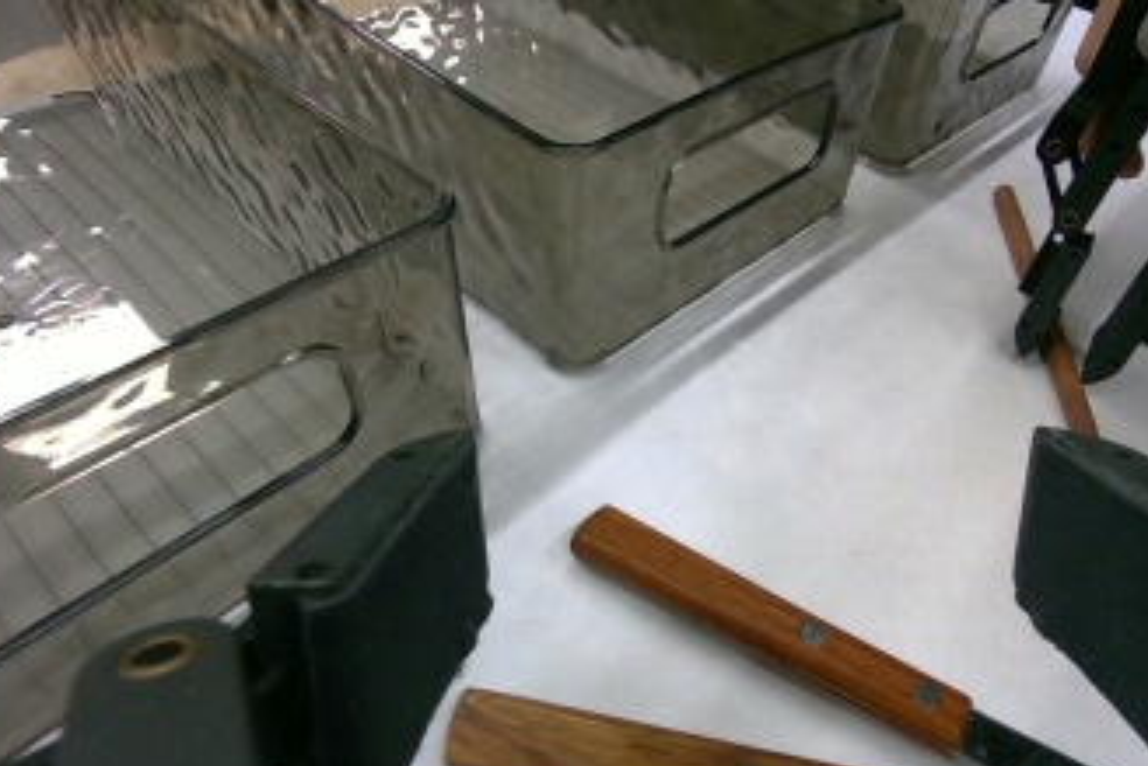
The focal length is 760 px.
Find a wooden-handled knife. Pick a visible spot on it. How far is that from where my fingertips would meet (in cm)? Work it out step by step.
Where the fingertips would meet: pixel (757, 470), depth: about 11.4 cm
Wooden-handled knife: pixel (820, 652), depth: about 17.0 cm
Forward = object depth - fingertip depth = 17.0 - 11.4 = 5.6 cm
Right of the fingertips: about 1.9 cm
Down from the fingertips: about 4.4 cm
Straight-line distance = sqrt(forward^2 + right^2 + down^2) = sqrt(5.6^2 + 1.9^2 + 4.4^2) = 7.4 cm
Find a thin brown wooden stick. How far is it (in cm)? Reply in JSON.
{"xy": [1006, 201], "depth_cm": 32.0}
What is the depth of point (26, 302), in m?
0.23
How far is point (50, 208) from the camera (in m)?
0.26
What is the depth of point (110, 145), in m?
0.29
